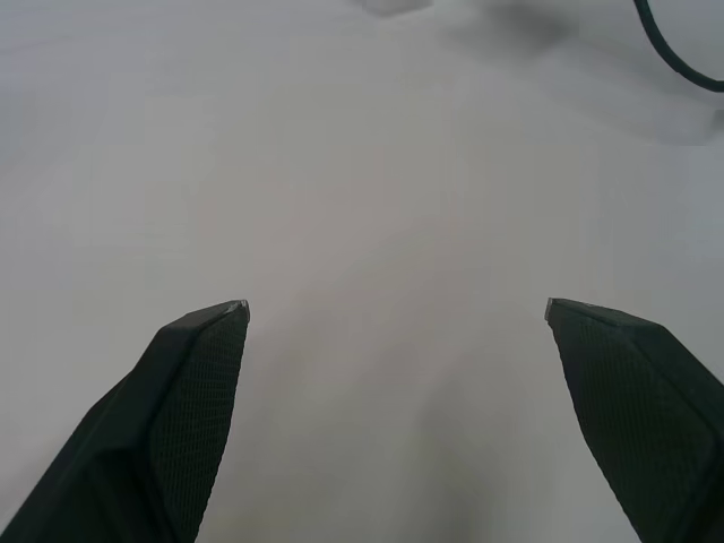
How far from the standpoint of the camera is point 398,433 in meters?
0.119

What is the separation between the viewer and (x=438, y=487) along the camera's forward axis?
0.365 ft

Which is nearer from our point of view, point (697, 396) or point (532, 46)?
point (697, 396)

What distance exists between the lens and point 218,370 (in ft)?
0.269

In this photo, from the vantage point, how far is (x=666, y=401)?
6.4 cm

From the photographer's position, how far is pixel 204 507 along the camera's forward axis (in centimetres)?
7.3

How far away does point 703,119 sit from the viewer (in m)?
0.279

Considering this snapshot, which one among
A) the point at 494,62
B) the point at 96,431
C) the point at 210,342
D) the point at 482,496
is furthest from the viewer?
the point at 494,62

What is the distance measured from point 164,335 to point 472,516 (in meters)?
0.081

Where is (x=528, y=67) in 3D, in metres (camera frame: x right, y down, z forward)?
(0.108, -0.135, 0.289)

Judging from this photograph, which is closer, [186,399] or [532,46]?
[186,399]

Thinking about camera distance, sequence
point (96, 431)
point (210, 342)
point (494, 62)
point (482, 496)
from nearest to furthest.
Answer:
point (96, 431) → point (210, 342) → point (482, 496) → point (494, 62)

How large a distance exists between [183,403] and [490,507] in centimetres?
7.7

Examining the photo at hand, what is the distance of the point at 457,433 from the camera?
12.0 cm

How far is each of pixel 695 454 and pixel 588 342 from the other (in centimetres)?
2.8

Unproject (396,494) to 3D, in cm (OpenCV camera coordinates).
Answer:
(0.8, 5.3, 10.7)

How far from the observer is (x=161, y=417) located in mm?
61

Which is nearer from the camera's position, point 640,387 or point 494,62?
point 640,387

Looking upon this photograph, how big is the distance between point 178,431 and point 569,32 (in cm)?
37.6

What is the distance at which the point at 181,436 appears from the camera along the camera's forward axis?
6.6cm

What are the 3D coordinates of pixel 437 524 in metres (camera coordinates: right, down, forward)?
(0.017, 0.059, 0.104)

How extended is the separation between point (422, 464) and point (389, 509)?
0.053ft

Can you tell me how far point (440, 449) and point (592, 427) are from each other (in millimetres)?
45
